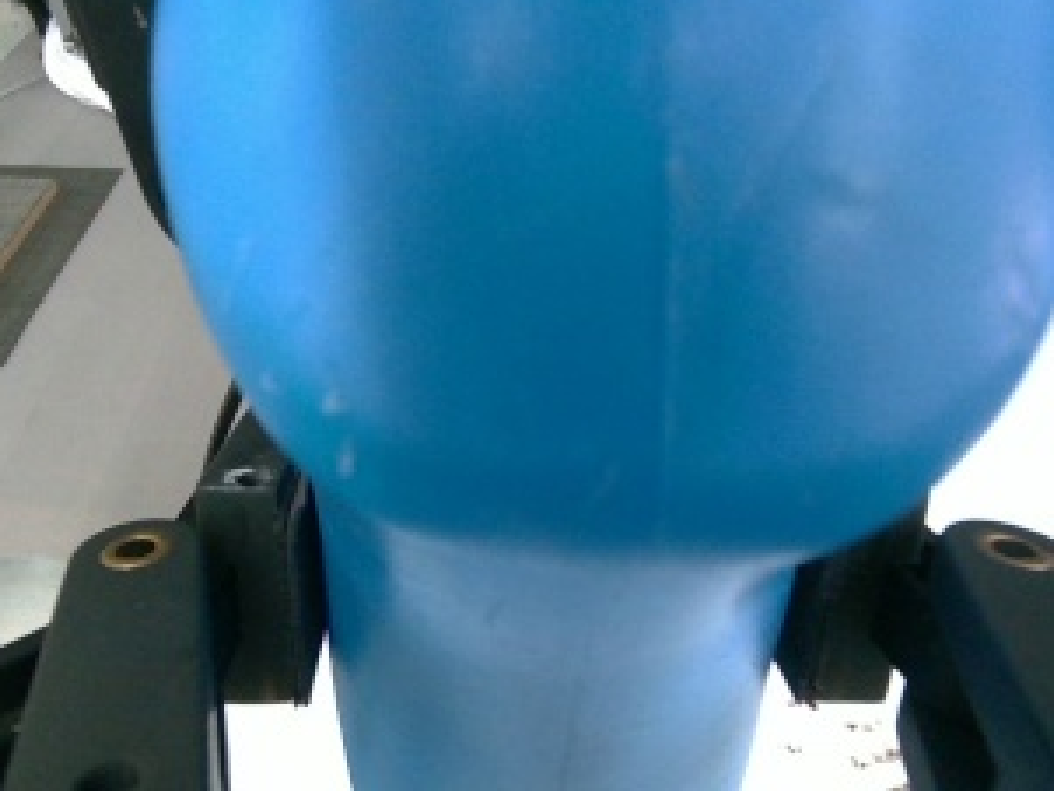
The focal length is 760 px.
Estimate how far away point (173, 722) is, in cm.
5.1
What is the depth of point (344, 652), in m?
0.080
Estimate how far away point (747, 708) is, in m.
0.080
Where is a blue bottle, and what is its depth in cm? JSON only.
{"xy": [621, 208], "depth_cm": 4.4}
